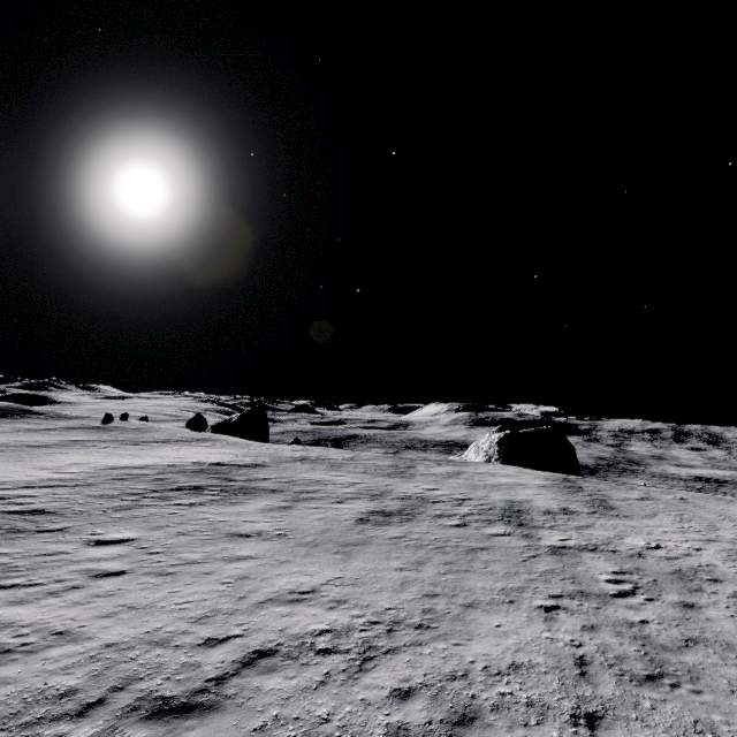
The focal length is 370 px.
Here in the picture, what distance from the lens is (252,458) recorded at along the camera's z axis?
36219 millimetres

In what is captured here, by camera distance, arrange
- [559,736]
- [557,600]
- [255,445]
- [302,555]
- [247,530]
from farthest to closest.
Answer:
1. [255,445]
2. [247,530]
3. [302,555]
4. [557,600]
5. [559,736]

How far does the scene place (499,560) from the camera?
554 inches

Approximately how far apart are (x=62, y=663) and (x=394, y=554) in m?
9.85

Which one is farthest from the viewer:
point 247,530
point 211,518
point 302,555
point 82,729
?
point 211,518

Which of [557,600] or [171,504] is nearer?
[557,600]

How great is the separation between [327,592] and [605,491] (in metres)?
28.1

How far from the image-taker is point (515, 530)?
60.0 feet

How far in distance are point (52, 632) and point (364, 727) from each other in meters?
7.08

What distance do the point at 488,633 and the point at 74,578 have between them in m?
11.4

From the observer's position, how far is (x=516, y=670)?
766cm

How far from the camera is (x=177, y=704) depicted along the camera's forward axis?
20.5ft

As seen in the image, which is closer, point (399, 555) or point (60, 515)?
point (399, 555)

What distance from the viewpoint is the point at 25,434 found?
4272 cm

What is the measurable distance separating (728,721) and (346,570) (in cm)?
915

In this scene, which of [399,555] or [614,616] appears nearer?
[614,616]

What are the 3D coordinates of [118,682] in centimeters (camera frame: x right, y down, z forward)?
(-452, 567, 666)

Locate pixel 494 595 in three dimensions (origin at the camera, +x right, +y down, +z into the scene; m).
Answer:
(3.78, 6.81, 11.04)

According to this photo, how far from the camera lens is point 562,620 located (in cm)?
986

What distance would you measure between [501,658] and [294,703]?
14.9 feet

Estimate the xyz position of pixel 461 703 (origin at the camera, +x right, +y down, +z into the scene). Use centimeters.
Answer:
(168, 606, 667)

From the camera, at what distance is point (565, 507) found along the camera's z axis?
77.9ft

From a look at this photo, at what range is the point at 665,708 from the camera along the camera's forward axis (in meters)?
6.85
